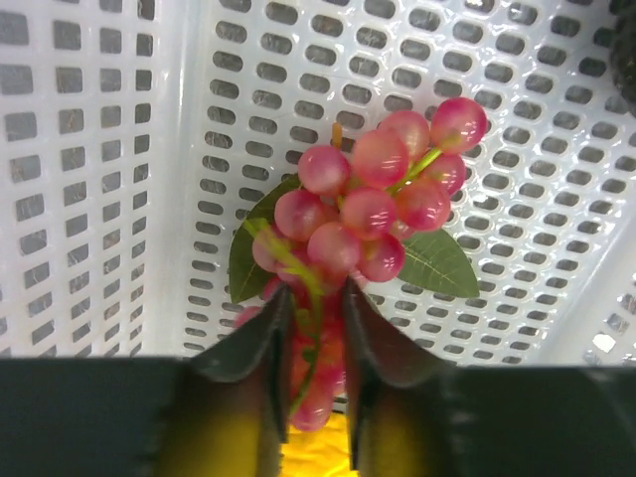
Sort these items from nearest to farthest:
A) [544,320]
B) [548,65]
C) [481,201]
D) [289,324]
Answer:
[289,324] → [548,65] → [481,201] → [544,320]

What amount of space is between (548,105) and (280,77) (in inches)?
3.89

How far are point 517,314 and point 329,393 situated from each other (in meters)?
0.105

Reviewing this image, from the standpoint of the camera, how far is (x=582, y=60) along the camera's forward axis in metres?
0.136

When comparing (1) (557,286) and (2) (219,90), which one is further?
(1) (557,286)

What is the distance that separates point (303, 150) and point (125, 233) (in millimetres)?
72

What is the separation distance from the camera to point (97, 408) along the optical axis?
0.031m

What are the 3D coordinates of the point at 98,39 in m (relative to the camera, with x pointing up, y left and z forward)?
(0.054, 0.060, 0.103)

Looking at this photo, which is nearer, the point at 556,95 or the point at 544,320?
the point at 556,95

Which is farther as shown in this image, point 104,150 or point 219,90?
point 219,90

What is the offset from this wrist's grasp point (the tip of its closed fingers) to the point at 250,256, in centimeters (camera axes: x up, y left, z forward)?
(1.2, 2.8, 1.2)

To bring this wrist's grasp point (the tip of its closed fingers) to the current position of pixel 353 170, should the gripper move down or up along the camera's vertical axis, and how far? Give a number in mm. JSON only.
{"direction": "up", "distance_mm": 42}

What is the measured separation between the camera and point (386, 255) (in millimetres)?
134

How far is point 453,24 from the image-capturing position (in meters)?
0.131

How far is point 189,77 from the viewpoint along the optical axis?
0.137 metres

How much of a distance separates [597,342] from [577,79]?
0.114 meters

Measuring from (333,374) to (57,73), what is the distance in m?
0.117

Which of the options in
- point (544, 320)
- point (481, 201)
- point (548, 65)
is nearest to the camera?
point (548, 65)

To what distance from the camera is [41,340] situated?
0.117 m

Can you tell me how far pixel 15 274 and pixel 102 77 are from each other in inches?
2.29

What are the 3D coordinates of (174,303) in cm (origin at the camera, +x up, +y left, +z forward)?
(-2.9, 6.9, 17.9)

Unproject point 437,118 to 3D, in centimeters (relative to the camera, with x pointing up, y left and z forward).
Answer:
(4.0, -3.8, 12.9)

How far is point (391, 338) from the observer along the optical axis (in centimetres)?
9.0

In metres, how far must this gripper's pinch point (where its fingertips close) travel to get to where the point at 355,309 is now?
0.041

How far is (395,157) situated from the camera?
0.123m

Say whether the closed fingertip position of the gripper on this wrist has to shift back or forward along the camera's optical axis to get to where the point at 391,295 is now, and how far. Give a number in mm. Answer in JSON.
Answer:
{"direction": "forward", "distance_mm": 29}

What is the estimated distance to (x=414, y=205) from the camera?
13.0 centimetres
